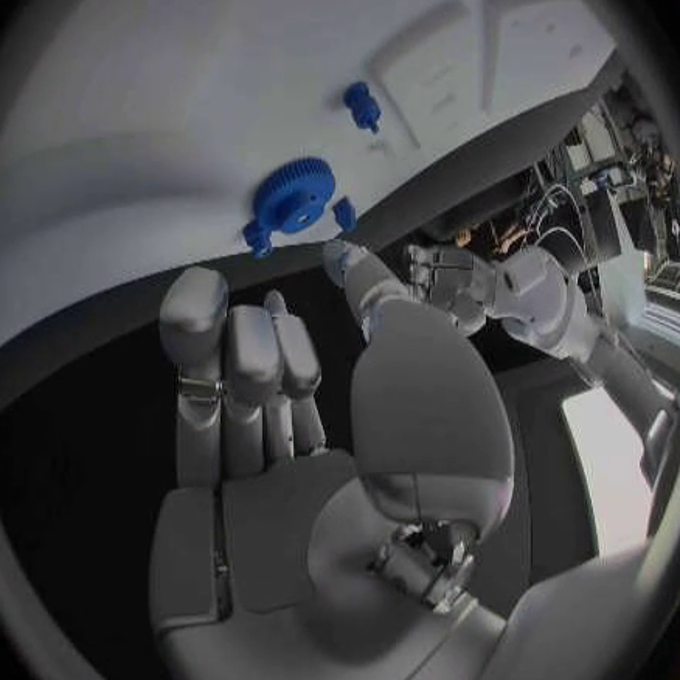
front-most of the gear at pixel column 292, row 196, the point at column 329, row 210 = gear at pixel column 292, row 196
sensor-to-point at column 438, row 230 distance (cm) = 116
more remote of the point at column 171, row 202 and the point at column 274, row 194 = point at column 274, row 194
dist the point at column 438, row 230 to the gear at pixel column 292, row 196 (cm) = 131
